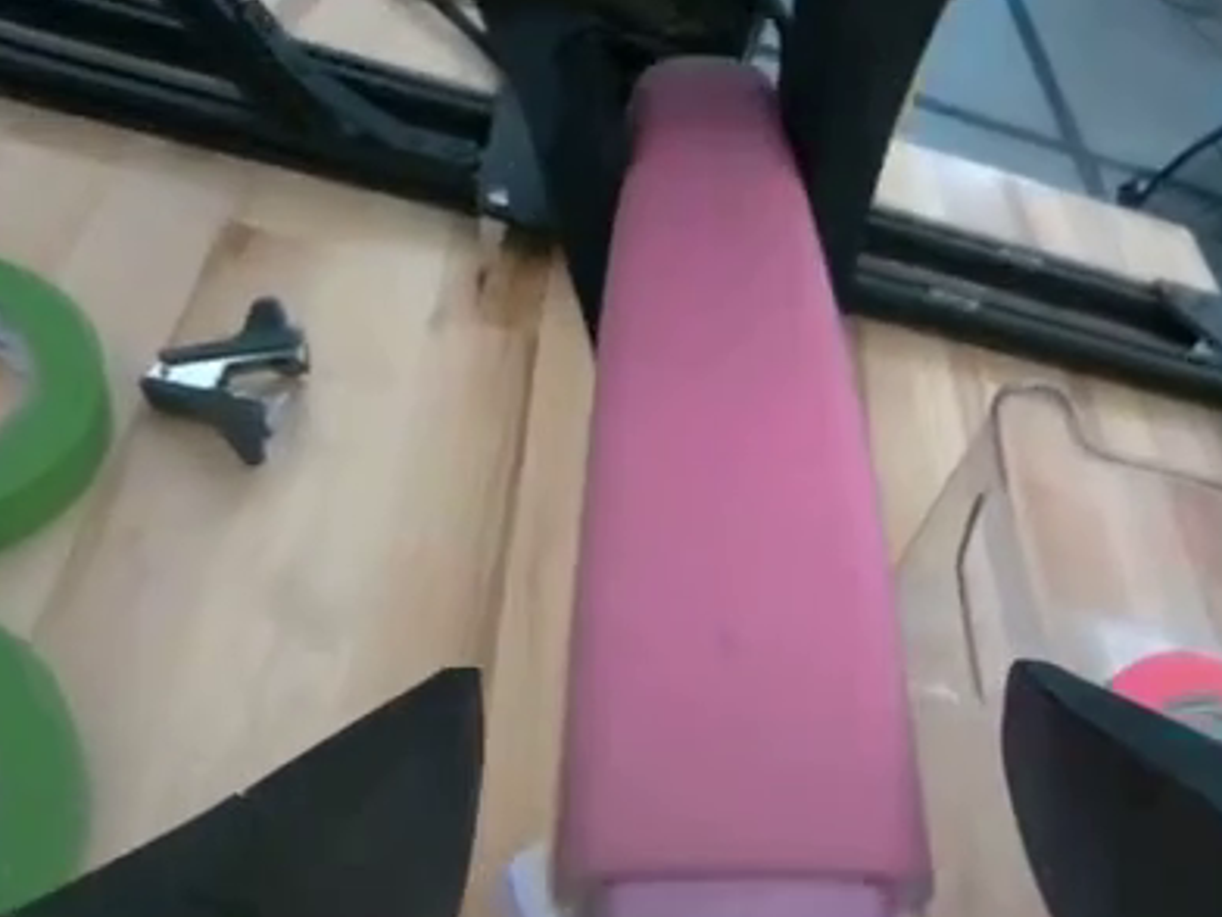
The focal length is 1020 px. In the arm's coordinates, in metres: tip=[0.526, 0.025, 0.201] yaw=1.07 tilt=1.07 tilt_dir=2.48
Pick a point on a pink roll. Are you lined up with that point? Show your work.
Pink roll: pixel (737, 715)
Where the gripper would land if it went straight down: (752, 705)
Offset right in the image: about -0.007 m
Offset up in the image: about -0.010 m
Image right, in the arm's axes = (cos(yaw), sin(yaw)) = (cos(1.07), sin(1.07)) = (0.480, 0.877)
Image up, in the arm's axes = (-sin(yaw), cos(yaw)) = (-0.877, 0.480)
Move = offset right * image right + offset up * image up = -0.007 * (0.480, 0.877) + (-0.010) * (-0.877, 0.480) = (0.005, -0.011) m
New position = tip + move = (0.526, 0.025) + (0.005, -0.011) = (0.531, 0.014) m
Distance to move = sqrt(0.005^2 + (-0.011)^2) = 0.012 m
Lined up (within 0.02 m)? 0.012 < 0.02, so yes
